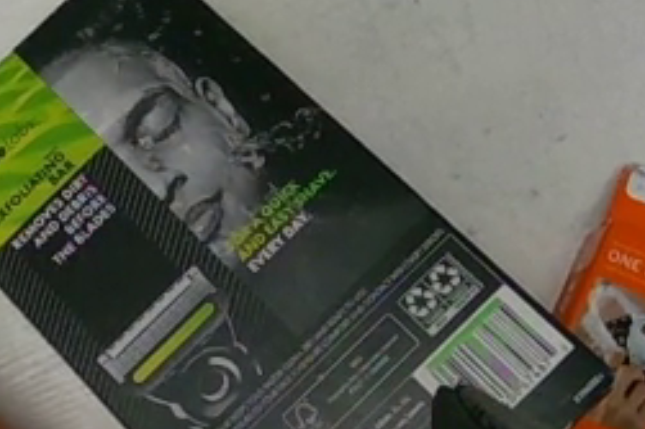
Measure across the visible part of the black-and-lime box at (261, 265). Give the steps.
Real size ~ 9.4 cm
Edge pixels: (114, 412), (371, 157)
Size in pixels = sqrt((371 - 114)**2 + (412 - 157)**2) = 362 px
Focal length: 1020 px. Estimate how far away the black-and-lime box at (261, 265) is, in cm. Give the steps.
Distance = focal length * real size / size in pixels = 1020 * 9.4 / 362 = 26.5 cm
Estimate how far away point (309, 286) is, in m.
0.258
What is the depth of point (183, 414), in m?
0.258
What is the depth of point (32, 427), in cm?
33.1
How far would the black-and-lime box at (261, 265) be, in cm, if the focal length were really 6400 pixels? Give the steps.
Distance = focal length * real size / size in pixels = 6400 * 9.4 / 362 = 166.2 cm
